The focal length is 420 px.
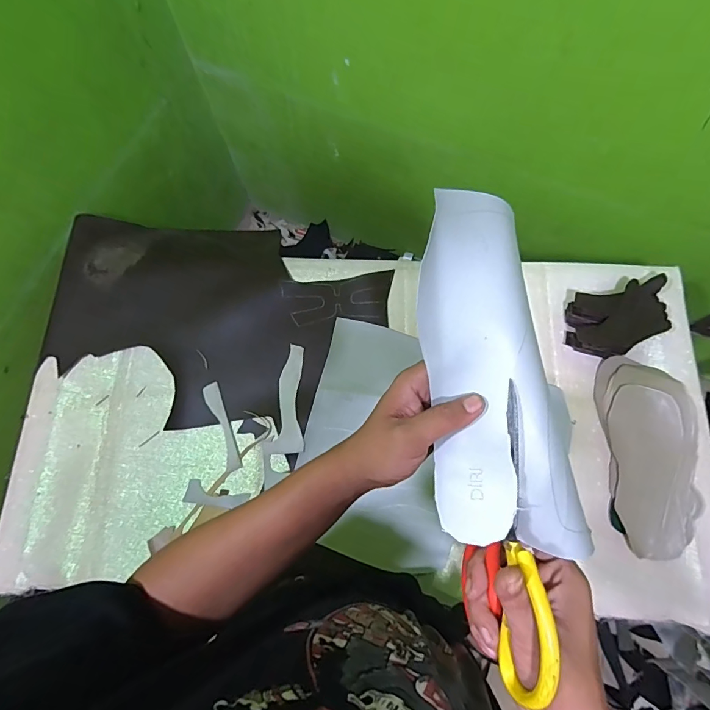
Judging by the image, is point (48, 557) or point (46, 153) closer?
point (48, 557)

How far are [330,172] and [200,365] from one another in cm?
81.8

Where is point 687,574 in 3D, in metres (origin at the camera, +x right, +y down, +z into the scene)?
(0.504, 0.333, 0.638)

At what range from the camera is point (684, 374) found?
724mm

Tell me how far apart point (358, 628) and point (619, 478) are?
53.3 cm

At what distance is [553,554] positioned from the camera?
318mm

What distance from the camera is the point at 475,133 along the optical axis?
888 millimetres

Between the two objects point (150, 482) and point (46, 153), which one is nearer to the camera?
point (150, 482)

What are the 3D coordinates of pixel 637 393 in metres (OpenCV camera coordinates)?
(0.467, 0.064, 0.696)

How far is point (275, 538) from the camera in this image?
355 millimetres

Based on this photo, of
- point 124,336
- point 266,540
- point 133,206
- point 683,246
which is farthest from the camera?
point 133,206

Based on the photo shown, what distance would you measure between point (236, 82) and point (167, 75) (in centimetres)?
16.6

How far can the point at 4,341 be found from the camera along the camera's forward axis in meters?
0.956

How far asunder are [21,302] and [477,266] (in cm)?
104.8

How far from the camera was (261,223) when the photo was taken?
1.621 metres

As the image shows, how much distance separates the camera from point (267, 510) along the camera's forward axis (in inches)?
14.02

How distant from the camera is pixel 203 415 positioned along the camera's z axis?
29.40 inches

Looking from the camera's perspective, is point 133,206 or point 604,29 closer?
point 604,29

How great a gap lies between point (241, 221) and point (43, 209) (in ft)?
2.530

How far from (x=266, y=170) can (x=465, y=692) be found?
145.6cm

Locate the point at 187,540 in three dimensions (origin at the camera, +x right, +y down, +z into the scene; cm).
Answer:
(-14.9, 16.6, 37.5)

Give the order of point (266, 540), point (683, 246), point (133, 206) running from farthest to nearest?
point (133, 206) → point (683, 246) → point (266, 540)

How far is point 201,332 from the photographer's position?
797 millimetres
